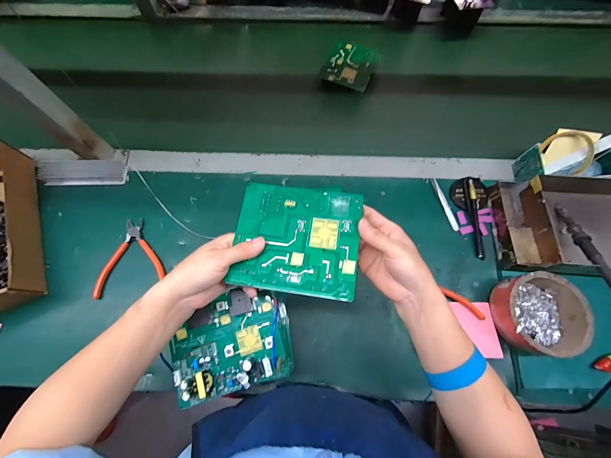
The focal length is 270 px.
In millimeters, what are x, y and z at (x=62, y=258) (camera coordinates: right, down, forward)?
(-438, 53, 494)

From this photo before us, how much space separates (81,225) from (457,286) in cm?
70.2

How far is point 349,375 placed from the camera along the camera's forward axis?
0.44 metres

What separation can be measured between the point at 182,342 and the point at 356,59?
0.66m

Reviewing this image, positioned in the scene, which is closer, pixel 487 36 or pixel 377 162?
pixel 377 162

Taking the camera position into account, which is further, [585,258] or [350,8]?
[350,8]

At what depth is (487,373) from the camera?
10.85 inches

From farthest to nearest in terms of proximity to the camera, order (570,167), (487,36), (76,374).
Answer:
(487,36) > (570,167) > (76,374)

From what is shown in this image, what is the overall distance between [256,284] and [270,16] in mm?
755

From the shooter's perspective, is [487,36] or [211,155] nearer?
[211,155]

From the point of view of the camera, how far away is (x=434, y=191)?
21.13 inches

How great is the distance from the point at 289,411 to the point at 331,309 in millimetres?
227

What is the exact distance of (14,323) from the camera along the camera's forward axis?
459mm

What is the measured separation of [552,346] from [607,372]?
0.280 ft

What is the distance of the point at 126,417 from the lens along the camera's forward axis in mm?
1028

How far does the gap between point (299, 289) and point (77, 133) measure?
1.639 feet

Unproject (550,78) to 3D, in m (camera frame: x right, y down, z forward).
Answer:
(0.581, -0.357, 0.648)

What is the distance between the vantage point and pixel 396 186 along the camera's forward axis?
0.55 meters

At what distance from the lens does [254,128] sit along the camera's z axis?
26.24 inches

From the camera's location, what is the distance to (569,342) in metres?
0.42

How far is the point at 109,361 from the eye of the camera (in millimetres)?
248

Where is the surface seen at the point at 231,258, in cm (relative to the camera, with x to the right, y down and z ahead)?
(-7.3, 2.9, 27.1)

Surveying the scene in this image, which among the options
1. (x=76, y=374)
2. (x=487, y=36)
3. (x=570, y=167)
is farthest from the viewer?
(x=487, y=36)
